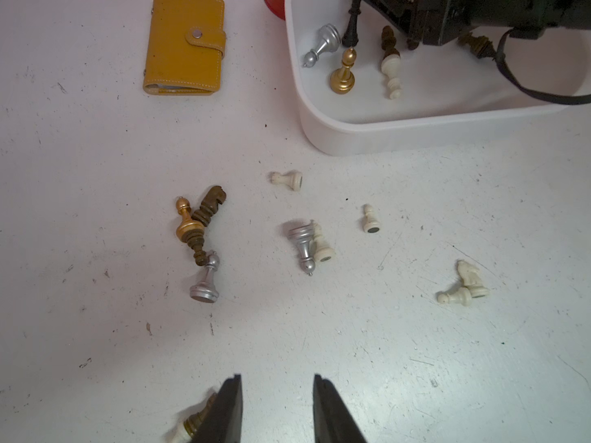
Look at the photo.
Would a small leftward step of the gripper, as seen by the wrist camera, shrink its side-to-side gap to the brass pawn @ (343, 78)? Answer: No
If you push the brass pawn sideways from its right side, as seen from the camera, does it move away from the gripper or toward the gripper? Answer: Toward the gripper
